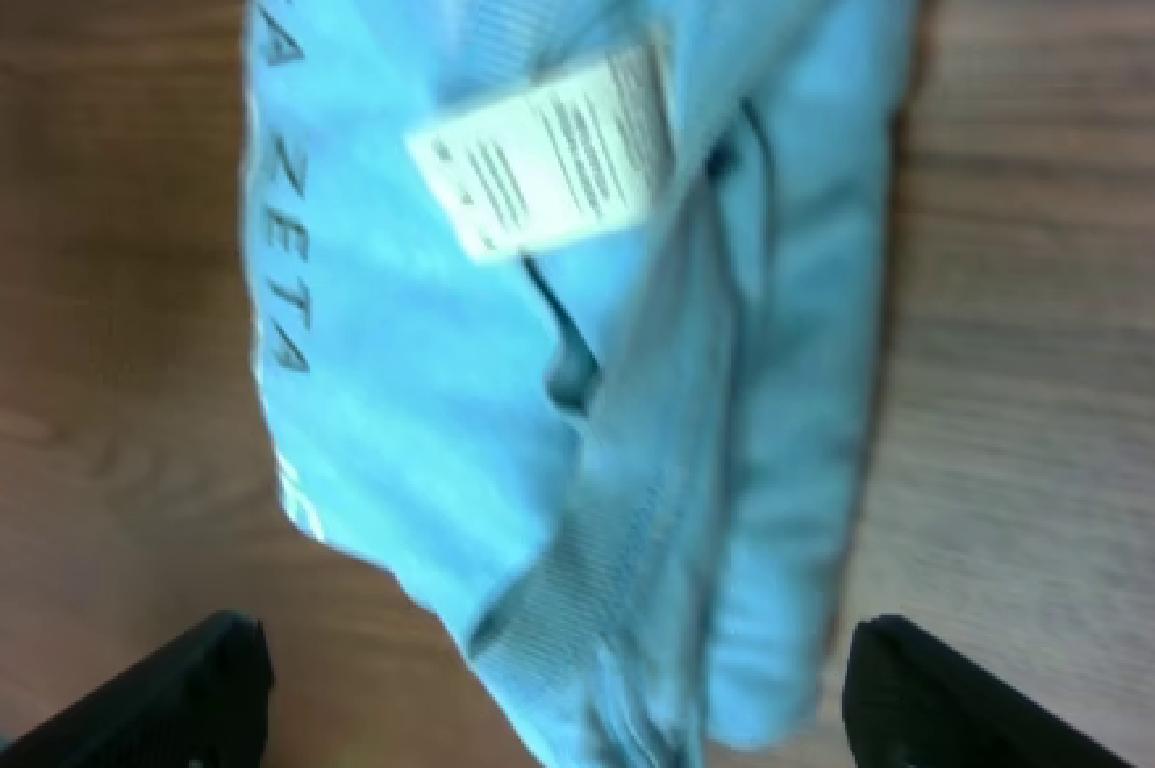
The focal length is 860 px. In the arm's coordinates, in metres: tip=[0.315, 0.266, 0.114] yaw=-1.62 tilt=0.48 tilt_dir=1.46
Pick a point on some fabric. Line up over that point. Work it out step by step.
Fabric: at (566, 419)
Where the gripper would land: (760, 376)
Offset right in the picture ≈ -0.034 m
Offset up in the picture ≈ -0.012 m
Picture right, in the arm's axes = (cos(yaw), sin(yaw)) = (cos(-1.62), sin(-1.62)) = (-0.049, -0.999)
Picture up, in the arm's axes = (-sin(yaw), cos(yaw)) = (0.999, -0.049)
Move = offset right * picture right + offset up * picture up = -0.034 * (-0.049, -0.999) + (-0.012) * (0.999, -0.049) = (-0.010, 0.035) m
New position = tip + move = (0.315, 0.266) + (-0.010, 0.035) = (0.305, 0.301) m
Length of the move = sqrt((-0.010)^2 + 0.035^2) = 0.036 m
Lined up before moving (within 0.02 m)? 0.036 >= 0.02, so no
